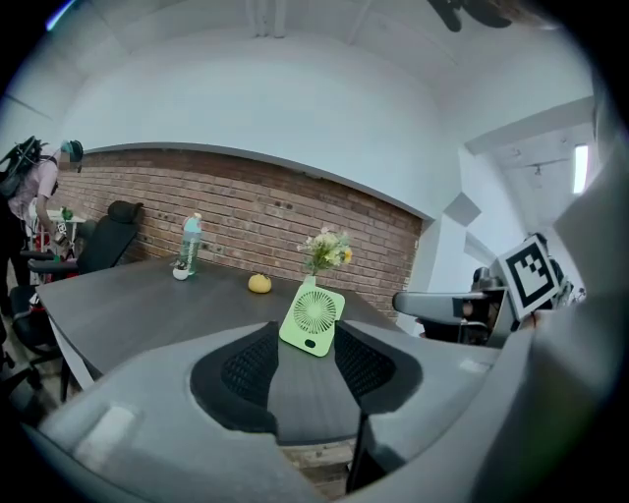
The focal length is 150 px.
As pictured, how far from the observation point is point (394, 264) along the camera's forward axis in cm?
107.2

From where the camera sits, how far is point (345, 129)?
2.549 ft

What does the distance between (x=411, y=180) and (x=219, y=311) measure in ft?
4.272

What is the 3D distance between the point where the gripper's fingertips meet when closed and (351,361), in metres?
0.038

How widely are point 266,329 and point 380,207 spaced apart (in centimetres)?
111.8

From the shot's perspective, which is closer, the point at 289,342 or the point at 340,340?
the point at 340,340

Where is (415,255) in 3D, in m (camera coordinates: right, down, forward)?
(0.861, 0.054, 1.113)

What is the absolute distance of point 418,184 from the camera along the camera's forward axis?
910mm

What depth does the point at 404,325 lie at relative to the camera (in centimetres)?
103.4

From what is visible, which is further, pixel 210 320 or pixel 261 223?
pixel 261 223

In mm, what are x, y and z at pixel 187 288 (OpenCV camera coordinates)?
(-463, 143, 439)

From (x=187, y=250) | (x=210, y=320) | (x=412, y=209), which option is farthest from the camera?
(x=412, y=209)

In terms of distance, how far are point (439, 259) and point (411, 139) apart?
959 mm

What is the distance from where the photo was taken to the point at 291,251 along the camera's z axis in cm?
91.5

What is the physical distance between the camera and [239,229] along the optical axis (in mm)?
843

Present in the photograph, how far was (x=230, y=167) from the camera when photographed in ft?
2.613

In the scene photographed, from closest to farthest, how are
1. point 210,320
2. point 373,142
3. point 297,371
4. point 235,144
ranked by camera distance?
point 297,371, point 210,320, point 235,144, point 373,142

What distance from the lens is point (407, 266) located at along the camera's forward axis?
3.617 ft

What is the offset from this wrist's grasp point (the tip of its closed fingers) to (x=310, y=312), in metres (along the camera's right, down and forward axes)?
(-0.017, 0.115, 0.265)

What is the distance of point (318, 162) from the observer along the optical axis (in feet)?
2.522

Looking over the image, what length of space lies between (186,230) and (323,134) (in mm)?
893

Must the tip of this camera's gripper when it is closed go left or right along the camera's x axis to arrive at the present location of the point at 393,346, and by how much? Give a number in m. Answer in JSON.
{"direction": "right", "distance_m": 0.035}

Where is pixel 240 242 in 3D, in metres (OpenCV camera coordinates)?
(-0.445, -0.045, 0.850)

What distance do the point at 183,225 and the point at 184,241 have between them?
70 millimetres

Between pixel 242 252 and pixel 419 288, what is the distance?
131.2 cm

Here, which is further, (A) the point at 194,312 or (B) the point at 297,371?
(A) the point at 194,312

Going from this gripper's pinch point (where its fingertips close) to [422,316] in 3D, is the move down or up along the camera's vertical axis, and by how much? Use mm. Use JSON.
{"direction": "down", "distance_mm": 24}
